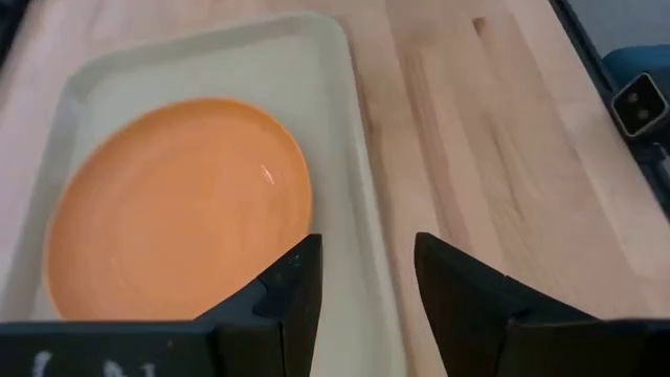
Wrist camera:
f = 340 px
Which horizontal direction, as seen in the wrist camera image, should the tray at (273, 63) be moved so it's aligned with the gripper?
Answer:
right
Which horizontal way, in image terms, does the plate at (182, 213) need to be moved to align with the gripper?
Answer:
right
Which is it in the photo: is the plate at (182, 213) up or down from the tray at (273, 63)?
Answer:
down
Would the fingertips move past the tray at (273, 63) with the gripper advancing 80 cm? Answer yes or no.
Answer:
yes
